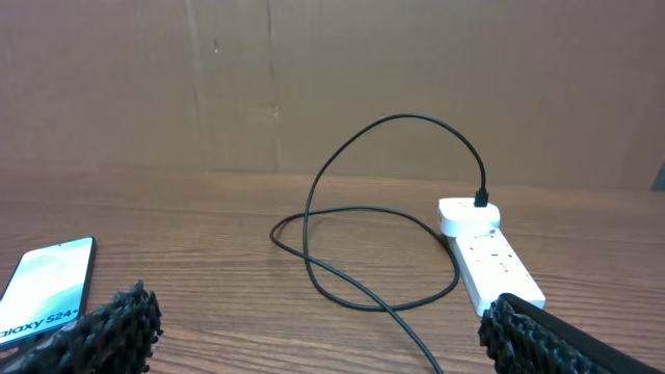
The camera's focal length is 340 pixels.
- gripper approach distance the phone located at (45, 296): 7.5 in
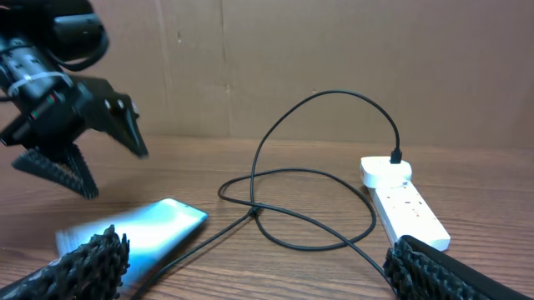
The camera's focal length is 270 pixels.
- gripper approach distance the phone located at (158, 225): 7.7 in
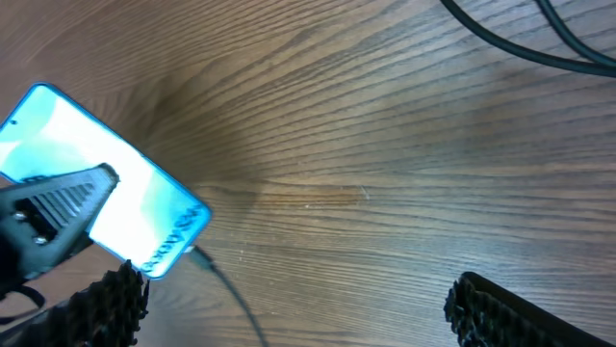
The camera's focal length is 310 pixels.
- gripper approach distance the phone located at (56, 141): 5.0 in
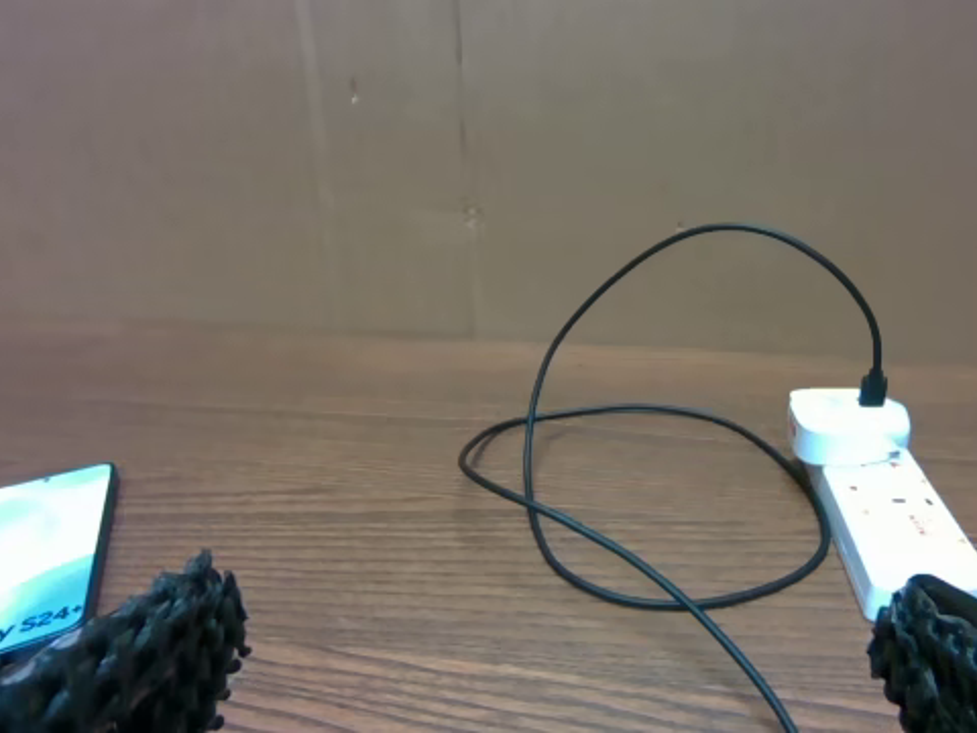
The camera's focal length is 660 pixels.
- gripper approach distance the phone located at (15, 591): 7.2 in
